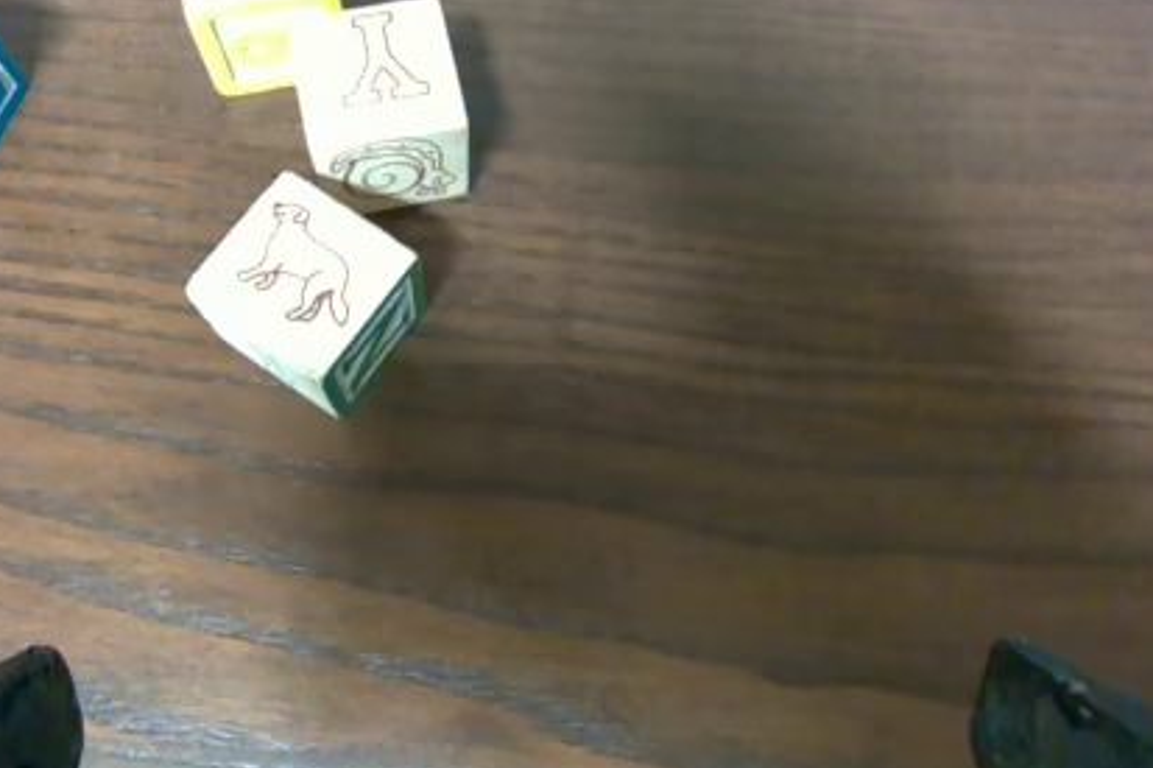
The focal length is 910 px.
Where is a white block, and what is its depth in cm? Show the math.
Location: (383, 104)
Opposite edges: (363, 10), (402, 204)
Apparent size = √((402 - 363)² + (204 - 10)²) = 198 px
Actual size ≈ 3.8 cm
Distance from the camera = focal length × actual size / apparent size = 910 × 3.8 / 198 = 17.5 cm
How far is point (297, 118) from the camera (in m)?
0.200
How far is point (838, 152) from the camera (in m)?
0.206
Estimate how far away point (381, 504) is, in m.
0.179
